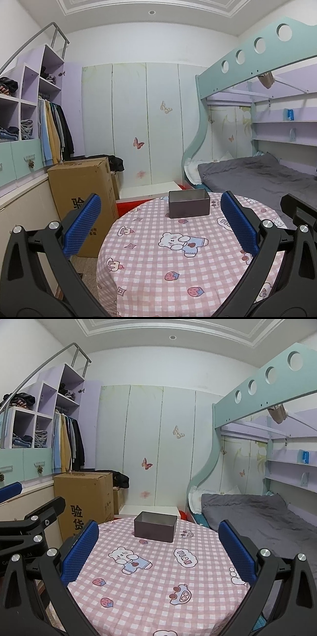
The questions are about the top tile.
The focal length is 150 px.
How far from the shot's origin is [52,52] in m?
0.928

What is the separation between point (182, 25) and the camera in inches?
59.68

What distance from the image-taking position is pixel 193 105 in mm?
1701

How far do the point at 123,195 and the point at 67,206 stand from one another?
636 mm

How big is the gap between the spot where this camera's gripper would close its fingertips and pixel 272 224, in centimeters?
9.5

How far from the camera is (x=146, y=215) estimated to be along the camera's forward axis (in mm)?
525

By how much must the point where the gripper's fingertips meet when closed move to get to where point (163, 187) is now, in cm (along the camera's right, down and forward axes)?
(5.4, 28.9, 149.3)

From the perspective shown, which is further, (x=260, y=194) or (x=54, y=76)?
(x=54, y=76)

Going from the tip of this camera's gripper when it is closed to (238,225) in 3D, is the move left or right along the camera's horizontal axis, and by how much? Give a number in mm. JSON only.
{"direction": "right", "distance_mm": 47}

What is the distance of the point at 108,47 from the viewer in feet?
4.668

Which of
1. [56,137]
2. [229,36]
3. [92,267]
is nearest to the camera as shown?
[92,267]

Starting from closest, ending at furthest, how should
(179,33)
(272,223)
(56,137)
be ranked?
(272,223)
(56,137)
(179,33)

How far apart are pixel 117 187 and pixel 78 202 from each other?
0.464 meters

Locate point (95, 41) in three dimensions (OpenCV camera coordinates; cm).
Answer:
(-82.1, -148.2, 137.2)

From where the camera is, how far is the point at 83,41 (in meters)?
1.335

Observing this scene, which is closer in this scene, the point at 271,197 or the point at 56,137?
the point at 271,197

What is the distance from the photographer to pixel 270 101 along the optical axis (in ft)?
4.882

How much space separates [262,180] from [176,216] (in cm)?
103.7

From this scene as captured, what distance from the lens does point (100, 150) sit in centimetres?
160.1

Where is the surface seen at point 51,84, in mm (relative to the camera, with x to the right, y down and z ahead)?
(-1075, -713, 1074)

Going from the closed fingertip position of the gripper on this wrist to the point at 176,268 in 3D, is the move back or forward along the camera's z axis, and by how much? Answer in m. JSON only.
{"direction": "forward", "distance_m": 0.141}

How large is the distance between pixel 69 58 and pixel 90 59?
30.6cm

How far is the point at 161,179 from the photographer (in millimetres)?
1780

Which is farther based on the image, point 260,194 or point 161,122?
point 161,122

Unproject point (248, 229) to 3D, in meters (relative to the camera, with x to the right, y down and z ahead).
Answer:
(0.049, 0.040, 0.066)

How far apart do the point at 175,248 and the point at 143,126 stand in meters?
1.447

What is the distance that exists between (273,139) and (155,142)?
59.33 inches
